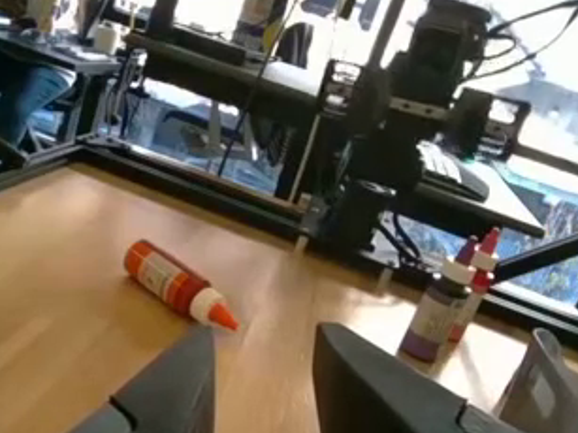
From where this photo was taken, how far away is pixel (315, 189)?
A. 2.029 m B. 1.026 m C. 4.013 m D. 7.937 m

B

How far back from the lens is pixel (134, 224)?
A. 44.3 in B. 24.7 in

B

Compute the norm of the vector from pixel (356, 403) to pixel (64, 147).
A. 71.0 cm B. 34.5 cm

A

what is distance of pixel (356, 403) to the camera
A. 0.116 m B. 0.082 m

B

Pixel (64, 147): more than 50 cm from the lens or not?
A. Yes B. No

A

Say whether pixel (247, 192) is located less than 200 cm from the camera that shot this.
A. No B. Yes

B

